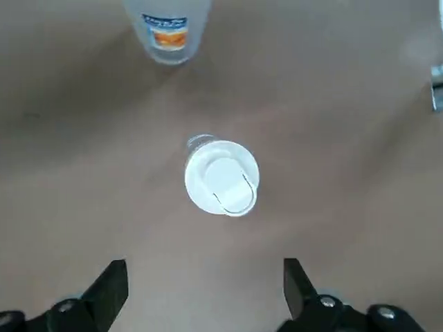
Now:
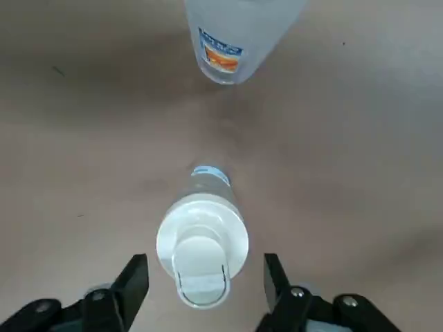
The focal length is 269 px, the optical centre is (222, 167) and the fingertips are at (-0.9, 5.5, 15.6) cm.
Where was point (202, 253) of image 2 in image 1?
[224, 171]
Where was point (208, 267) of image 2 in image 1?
[232, 179]
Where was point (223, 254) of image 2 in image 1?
[239, 165]
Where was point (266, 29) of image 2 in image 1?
out of view
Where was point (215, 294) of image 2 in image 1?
[247, 199]
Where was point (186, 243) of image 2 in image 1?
[210, 169]
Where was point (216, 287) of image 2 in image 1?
[245, 193]
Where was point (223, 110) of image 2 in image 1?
[188, 86]
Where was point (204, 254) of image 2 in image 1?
[226, 171]
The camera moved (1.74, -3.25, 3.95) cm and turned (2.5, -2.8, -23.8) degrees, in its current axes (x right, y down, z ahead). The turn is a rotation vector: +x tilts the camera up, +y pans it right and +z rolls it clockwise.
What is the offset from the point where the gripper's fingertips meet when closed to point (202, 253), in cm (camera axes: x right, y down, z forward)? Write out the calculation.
Same point in image 1: (224, 171)
Lens distortion: small
Without the rotation = (224, 171) rotated by (-2.5, 2.8, 23.8) degrees = (233, 186)
Parallax in y = 186 − 253 = -67 px
Pixels from centre = 186 − 167 = 19 px
Depth = (focal length × move down − pixels from centre × move ahead) ÷ parallax = (269 × (-3.25) − 19 × 3.95) ÷ (-67) = (-874.25 − 75.05) ÷ (-67) = -949.3 ÷ (-67) = 14.2 cm
Right of the camera = (x − centre x) × depth ÷ focal length = (202 − 222) × 14.2 ÷ 269 = -1.1 cm
Down from the camera = (y − centre y) × depth ÷ focal length = (253 − 167) × 14.2 ÷ 269 = 4.5 cm
From the fingertips = (right, down, depth) − fingertips = (-1.1, 4.5, 14.2) − (-0.9, 5.5, 15.6) = (-0.2, -1.0, -1.4) cm
Between the fingers? maybe
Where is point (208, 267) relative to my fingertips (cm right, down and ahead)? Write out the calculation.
Same point in image 1: (232, 179)
Lens distortion: small
Without the rotation = (232, 179) rotated by (-2.5, 2.8, 23.8) degrees = (237, 196)
Parallax in y = 196 − 267 = -71 px
Pixels from centre = 196 − 167 = 29 px
Depth = (focal length × move down − pixels from centre × move ahead) ÷ parallax = (269 × (-3.25) − 29 × 3.95) ÷ (-71) = (-874.25 − 114.55) ÷ (-71) = -988.8 ÷ (-71) = 13.9 cm
Right of the camera = (x − centre x) × depth ÷ focal length = (208 − 222) × 13.9 ÷ 269 = -0.7 cm
Down from the camera = (y − centre y) × depth ÷ focal length = (267 − 167) × 13.9 ÷ 269 = 5.2 cm
From the fingertips = (right, down, depth) − fingertips = (-0.7, 5.2, 13.9) − (-0.9, 5.5, 15.6) = (0.2, -0.3, -1.7) cm
Between the fingers? yes
